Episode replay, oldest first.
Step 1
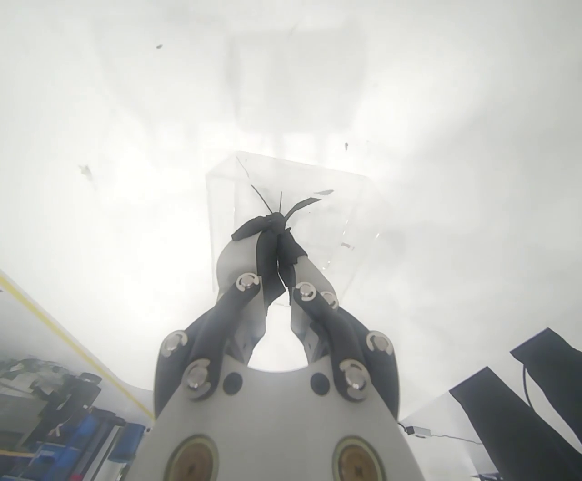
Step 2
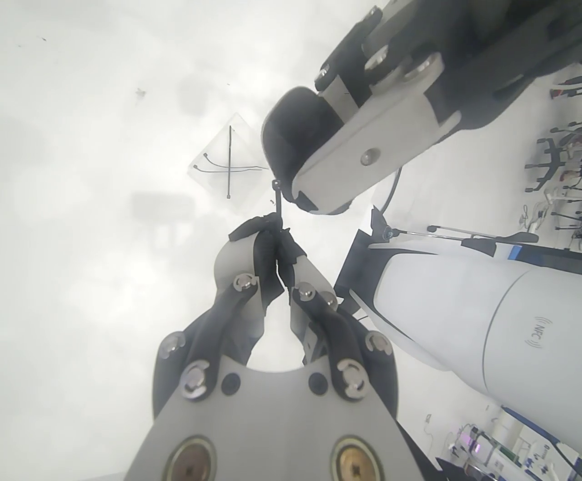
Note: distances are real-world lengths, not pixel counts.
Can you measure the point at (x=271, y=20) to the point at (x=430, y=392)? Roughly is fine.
3273 mm

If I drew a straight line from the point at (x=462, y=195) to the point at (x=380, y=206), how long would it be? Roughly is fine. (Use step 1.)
49 mm

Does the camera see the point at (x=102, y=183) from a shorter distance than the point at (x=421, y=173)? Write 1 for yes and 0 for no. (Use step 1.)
0

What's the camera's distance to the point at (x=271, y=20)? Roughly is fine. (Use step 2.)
282 mm

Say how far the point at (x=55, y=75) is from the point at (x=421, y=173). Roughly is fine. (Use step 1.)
228 mm

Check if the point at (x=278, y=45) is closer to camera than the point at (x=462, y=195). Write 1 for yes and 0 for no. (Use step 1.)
1

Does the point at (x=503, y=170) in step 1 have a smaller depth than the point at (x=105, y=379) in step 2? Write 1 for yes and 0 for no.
1

